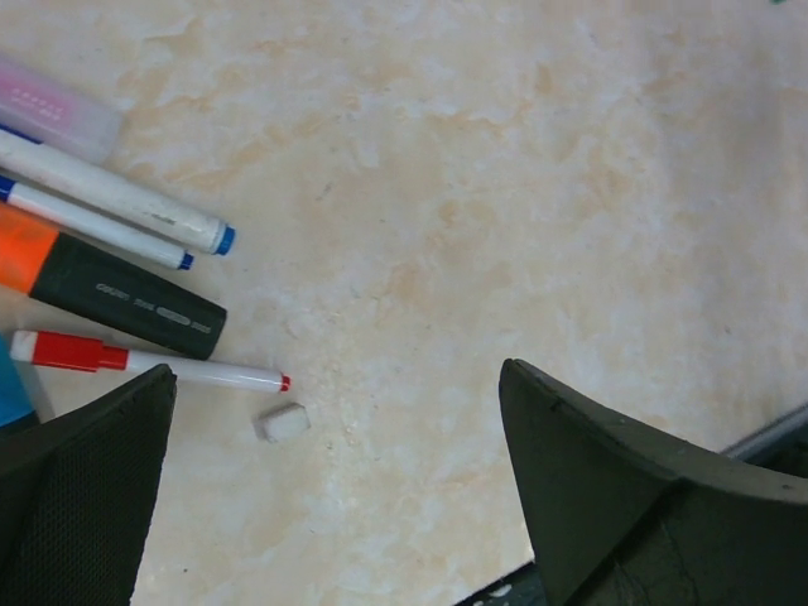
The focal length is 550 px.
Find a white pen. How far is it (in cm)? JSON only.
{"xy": [43, 347], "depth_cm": 20.3}
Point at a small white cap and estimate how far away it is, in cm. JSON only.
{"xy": [282, 423], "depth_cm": 24.6}
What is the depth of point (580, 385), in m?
0.338
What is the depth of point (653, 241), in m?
0.371
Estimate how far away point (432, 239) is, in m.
0.293
